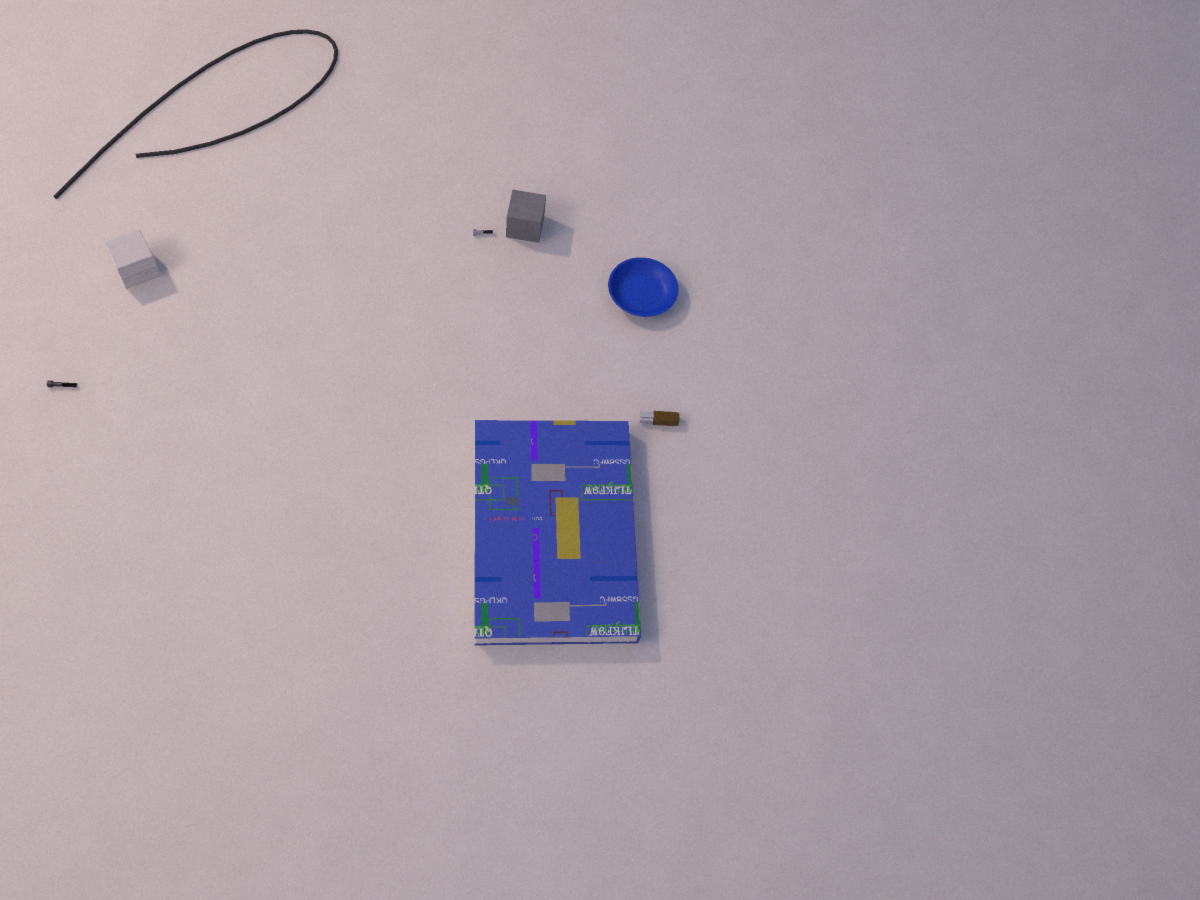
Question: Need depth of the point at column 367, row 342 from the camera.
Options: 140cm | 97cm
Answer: 140cm

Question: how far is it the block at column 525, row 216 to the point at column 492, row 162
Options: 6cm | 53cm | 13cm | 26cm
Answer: 13cm

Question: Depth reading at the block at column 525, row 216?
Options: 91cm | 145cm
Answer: 145cm

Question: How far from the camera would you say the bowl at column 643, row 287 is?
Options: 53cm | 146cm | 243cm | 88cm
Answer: 146cm

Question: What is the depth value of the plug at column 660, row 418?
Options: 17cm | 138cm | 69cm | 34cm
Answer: 138cm

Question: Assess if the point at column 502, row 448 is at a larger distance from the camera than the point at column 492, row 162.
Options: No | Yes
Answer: No

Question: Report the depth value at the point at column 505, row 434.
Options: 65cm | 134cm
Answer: 134cm

